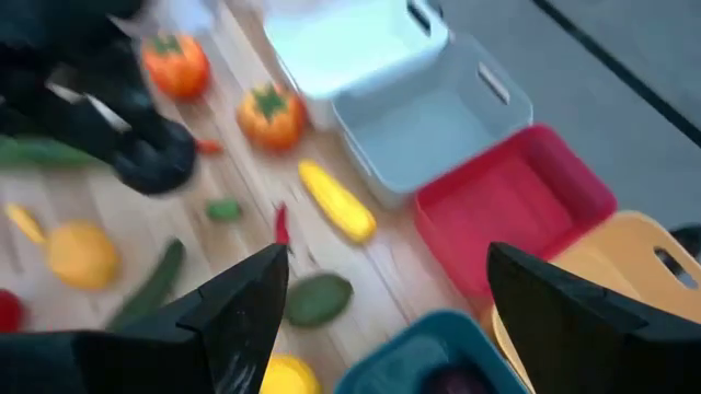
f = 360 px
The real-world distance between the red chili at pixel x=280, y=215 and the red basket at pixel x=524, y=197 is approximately 293 mm.
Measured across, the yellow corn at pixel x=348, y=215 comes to 35 mm.
